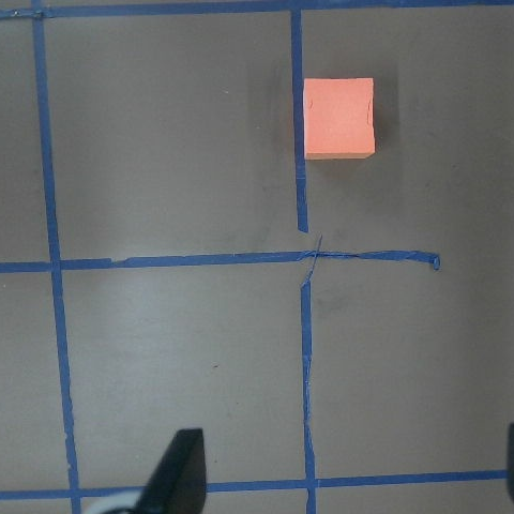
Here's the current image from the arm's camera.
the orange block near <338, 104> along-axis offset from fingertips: 283 millimetres
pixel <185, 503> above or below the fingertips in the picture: below
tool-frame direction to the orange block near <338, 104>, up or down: up
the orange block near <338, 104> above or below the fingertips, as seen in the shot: above
